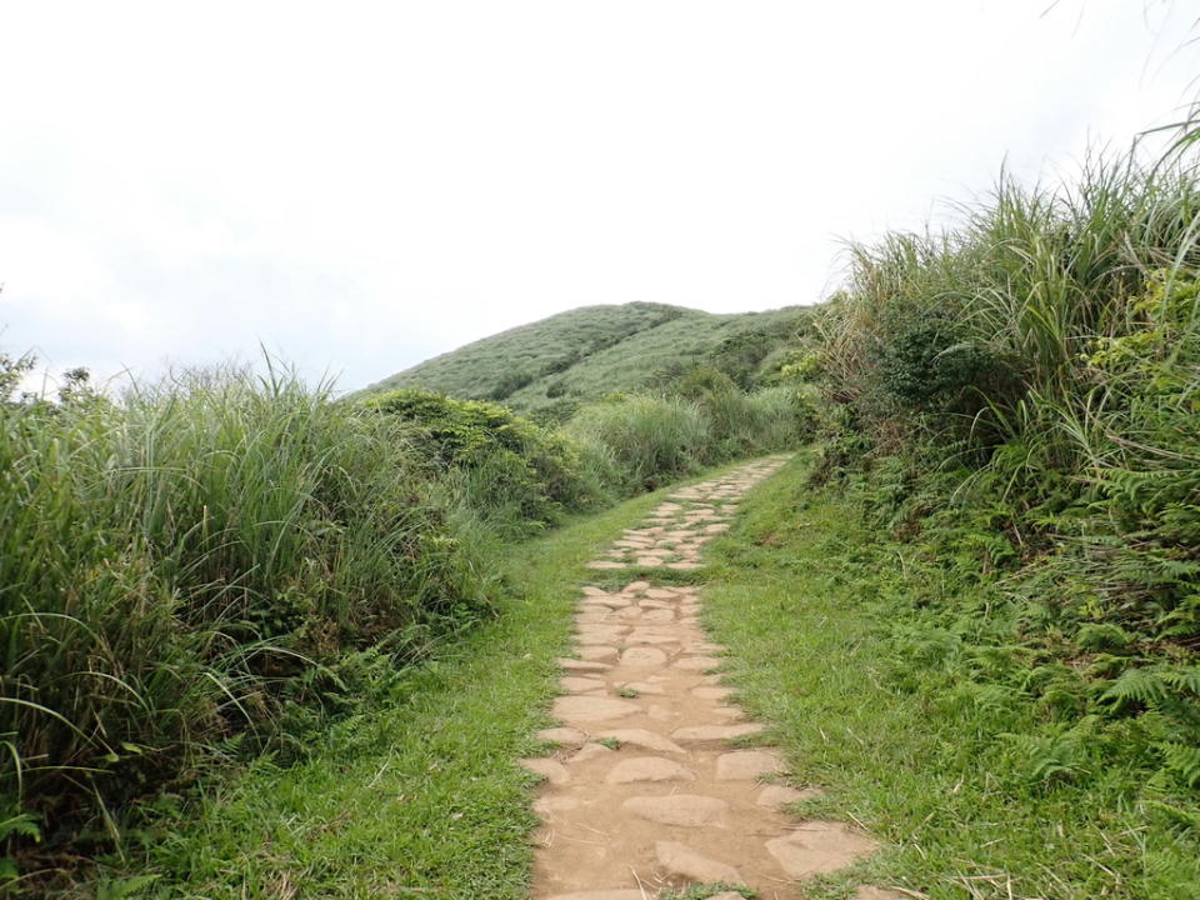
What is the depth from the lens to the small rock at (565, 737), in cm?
323.8
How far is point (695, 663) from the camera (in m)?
4.230
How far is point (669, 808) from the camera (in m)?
2.617
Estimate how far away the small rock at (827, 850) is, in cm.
231.1
